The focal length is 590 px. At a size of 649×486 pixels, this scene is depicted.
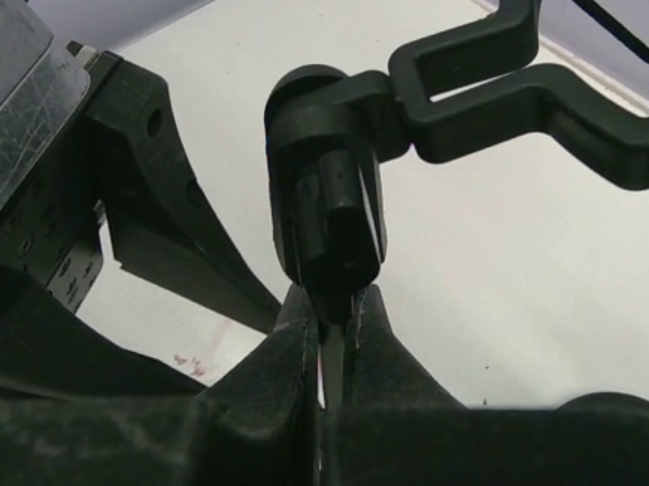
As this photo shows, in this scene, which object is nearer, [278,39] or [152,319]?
[152,319]

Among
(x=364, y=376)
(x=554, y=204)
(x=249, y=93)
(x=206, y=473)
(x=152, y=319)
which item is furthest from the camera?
(x=249, y=93)

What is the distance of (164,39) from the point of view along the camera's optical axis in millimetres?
566

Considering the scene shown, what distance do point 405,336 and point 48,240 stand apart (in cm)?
28.2

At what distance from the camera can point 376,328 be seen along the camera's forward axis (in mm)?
111

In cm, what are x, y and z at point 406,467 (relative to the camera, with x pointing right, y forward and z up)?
(0.4, 3.2, -1.2)

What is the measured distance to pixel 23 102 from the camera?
0.13 metres

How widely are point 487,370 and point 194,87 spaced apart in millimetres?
349

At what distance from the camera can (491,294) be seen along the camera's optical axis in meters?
0.41

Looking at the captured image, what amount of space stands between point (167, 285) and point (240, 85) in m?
0.35

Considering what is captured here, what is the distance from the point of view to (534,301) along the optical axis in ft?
1.33

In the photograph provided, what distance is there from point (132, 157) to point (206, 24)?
0.47 meters

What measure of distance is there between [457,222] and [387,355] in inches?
14.14

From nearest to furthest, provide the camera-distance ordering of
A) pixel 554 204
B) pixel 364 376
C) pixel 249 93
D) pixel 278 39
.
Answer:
pixel 364 376 < pixel 554 204 < pixel 249 93 < pixel 278 39

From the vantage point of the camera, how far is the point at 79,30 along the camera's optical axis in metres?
0.57

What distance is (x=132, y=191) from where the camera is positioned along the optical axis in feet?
0.55

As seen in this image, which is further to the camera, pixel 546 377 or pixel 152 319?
pixel 152 319

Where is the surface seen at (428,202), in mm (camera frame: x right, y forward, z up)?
(82, 454, 32)

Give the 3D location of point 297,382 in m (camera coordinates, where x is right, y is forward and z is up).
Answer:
(-0.004, 0.087, -0.020)

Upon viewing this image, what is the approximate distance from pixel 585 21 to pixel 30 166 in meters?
0.51

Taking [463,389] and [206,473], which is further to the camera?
[463,389]

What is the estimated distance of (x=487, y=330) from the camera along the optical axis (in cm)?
39.9

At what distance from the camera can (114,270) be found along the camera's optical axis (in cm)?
44.0
